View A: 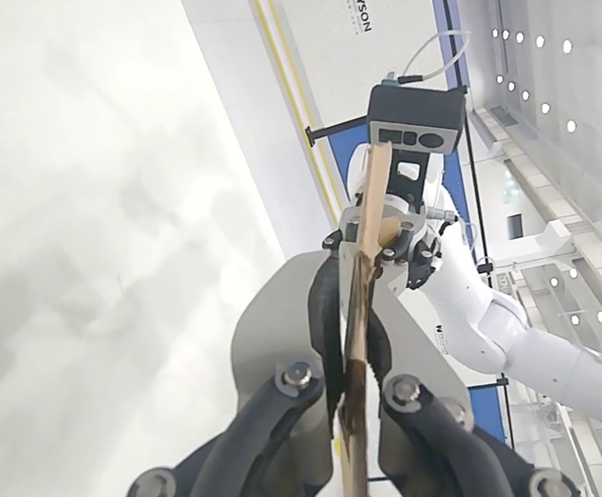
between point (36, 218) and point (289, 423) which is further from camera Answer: point (36, 218)
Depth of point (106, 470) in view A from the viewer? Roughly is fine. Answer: 303 millimeters
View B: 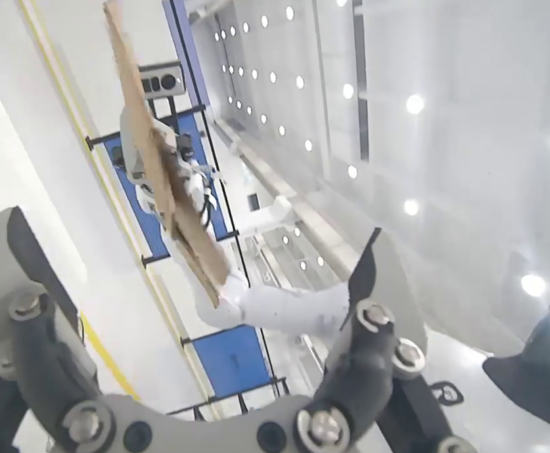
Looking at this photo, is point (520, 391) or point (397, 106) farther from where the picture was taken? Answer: point (397, 106)
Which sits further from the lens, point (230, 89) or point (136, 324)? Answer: point (230, 89)
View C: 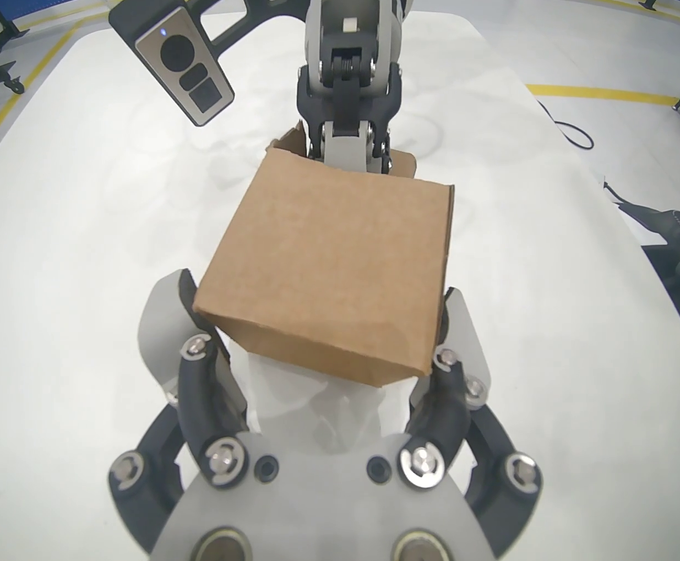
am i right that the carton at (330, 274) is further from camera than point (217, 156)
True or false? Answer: false
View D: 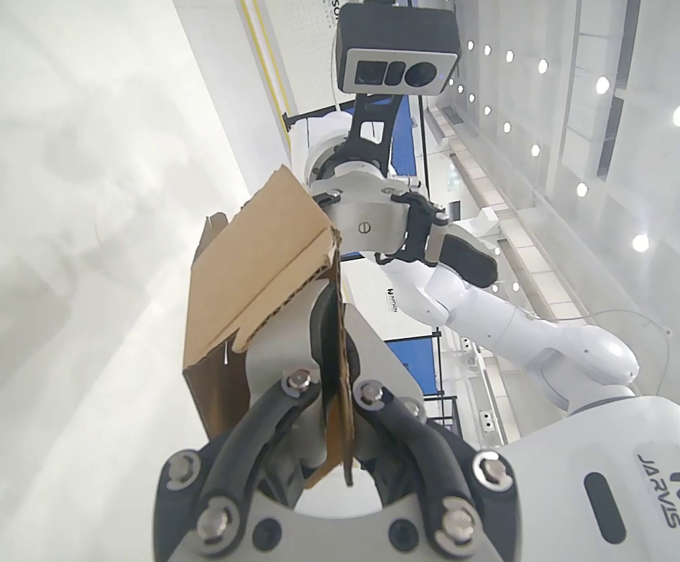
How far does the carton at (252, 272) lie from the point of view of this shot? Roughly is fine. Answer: 117 millimeters
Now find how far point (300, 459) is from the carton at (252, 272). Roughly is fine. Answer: 65 millimeters
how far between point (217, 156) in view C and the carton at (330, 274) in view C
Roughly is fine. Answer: 201 millimeters
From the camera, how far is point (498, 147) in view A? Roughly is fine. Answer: 6385 millimeters
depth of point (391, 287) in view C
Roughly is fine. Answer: 91 millimeters
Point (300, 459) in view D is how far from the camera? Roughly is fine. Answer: 89 millimeters
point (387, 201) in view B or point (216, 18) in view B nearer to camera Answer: point (387, 201) in view B
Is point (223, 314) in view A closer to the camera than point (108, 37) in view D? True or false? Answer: false
